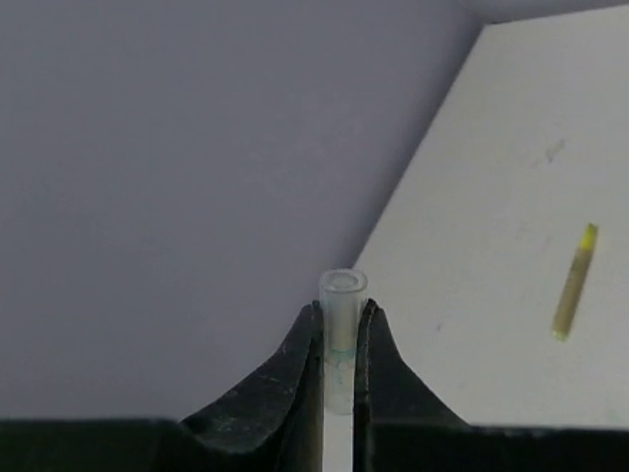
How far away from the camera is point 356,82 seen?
0.769 metres

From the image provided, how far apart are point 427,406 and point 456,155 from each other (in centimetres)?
65.5

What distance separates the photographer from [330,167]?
78.1 cm

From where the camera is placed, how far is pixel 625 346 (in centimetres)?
40.5

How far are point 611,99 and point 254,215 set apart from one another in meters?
0.445

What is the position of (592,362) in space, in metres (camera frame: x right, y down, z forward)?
(0.219, 0.099, 0.423)

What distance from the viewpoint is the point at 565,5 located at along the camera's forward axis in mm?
650

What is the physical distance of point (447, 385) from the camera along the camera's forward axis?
1.780 ft

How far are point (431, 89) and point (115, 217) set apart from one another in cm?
46.6

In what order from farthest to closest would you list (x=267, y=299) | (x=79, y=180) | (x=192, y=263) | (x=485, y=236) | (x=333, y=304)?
(x=267, y=299) → (x=192, y=263) → (x=79, y=180) → (x=485, y=236) → (x=333, y=304)

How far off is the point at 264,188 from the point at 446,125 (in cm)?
25.8

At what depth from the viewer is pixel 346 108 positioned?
0.772m

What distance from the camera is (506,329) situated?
51.0 cm

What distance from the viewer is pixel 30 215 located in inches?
25.90

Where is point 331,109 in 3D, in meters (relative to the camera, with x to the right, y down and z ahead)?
(0.024, -0.170, 0.765)

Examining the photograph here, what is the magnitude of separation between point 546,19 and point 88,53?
53.5cm

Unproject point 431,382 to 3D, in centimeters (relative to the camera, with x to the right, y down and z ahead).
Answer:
(12.0, 14.9, 56.2)

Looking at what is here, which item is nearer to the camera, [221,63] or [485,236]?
[485,236]

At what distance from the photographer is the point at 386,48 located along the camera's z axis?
2.543 feet

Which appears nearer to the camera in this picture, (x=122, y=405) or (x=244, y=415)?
(x=244, y=415)

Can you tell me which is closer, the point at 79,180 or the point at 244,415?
the point at 244,415

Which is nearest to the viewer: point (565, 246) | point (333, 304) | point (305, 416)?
point (305, 416)

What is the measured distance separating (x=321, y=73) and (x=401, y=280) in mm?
292
